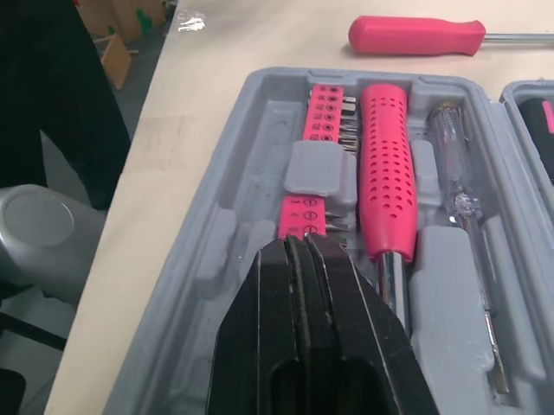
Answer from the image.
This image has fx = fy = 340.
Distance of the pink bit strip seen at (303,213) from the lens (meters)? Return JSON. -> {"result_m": 0.127}
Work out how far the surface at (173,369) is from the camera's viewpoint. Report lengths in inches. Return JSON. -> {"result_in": 4.0}
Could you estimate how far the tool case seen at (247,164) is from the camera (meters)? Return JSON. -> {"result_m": 0.168}
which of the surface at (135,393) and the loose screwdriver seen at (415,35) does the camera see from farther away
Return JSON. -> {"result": "loose screwdriver seen at (415,35)"}
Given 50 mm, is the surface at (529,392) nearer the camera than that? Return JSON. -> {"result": false}
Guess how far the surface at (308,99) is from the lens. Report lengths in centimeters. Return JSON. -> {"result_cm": 18.3}
